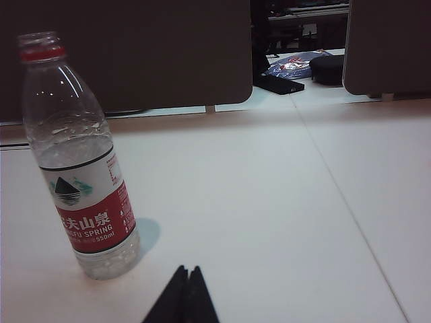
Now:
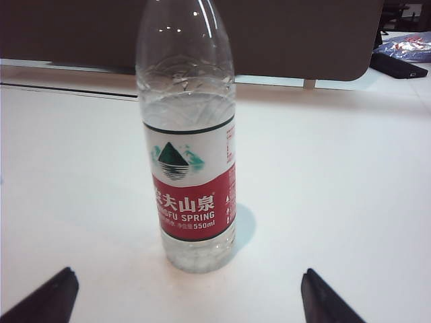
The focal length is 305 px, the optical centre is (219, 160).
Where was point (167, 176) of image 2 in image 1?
[65, 203]
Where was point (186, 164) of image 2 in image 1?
[78, 191]
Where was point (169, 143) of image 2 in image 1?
[60, 177]
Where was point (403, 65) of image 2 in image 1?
[285, 83]
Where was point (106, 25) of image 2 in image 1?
[13, 79]
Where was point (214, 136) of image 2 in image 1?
[96, 167]
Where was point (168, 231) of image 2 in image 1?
[77, 248]
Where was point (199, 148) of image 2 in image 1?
[85, 177]
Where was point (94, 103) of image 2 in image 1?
[10, 155]
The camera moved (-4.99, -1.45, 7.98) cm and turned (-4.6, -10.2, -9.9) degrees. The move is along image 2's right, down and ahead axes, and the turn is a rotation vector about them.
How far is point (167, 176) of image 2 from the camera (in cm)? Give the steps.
In image 1: (65, 203)
Lens distortion: small
With the camera's turn undone = (65, 203) rotated by (4.6, 10.2, 9.9) degrees = (126, 156)
Parallax in x = 126 − 167 = -41 px
Pixels from centre = 126 − 219 = -93 px
Depth = (focal length × move right − pixels from centre × move ahead) / parallax = (305 × (-4.99) − (-93) × 7.98) / (-41) = (-1521.95 − (-742.14)) / (-41) = -779.81 / (-41) = 19.0 cm
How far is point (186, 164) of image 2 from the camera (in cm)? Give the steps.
In image 1: (78, 191)
Lens distortion: small
With the camera's turn undone = (78, 191) rotated by (4.6, 10.2, 9.9) degrees = (139, 147)
Parallax in x = 139 − 186 = -47 px
Pixels from centre = 139 − 219 = -80 px
Depth = (focal length × move right − pixels from centre × move ahead) / parallax = (305 × (-4.99) − (-80) × 7.98) / (-47) = (-1521.95 − (-638.4)) / (-47) = -883.55 / (-47) = 18.8 cm
